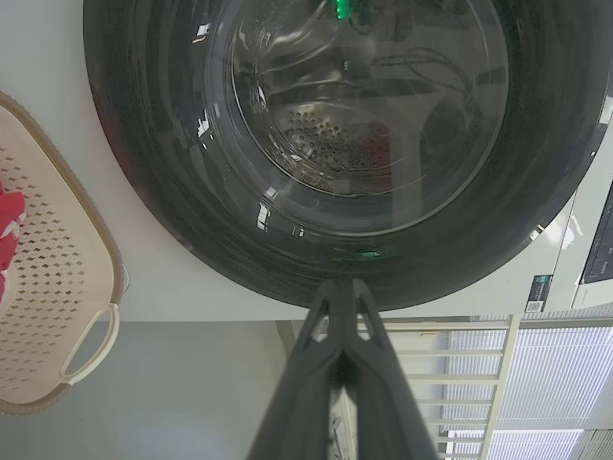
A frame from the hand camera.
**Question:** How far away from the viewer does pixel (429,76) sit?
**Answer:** About 37.5 cm from the camera.

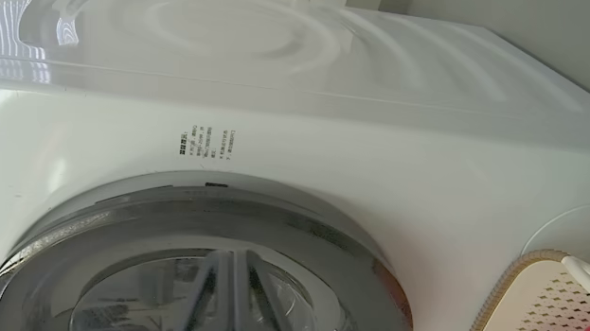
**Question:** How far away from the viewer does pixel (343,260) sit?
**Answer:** About 42.9 cm from the camera.

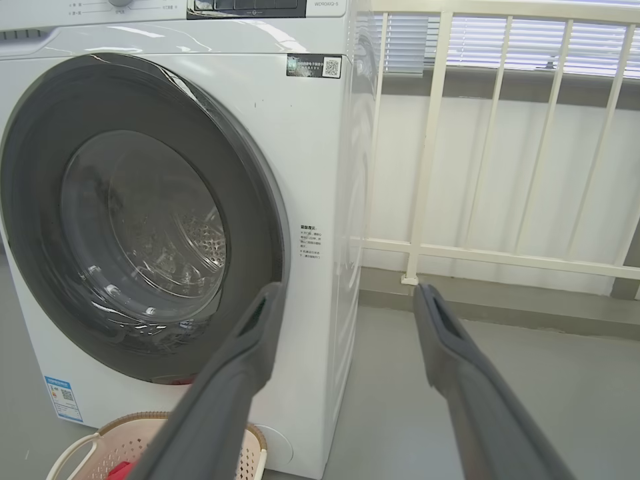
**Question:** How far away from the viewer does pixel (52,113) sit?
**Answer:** About 44.7 cm from the camera.

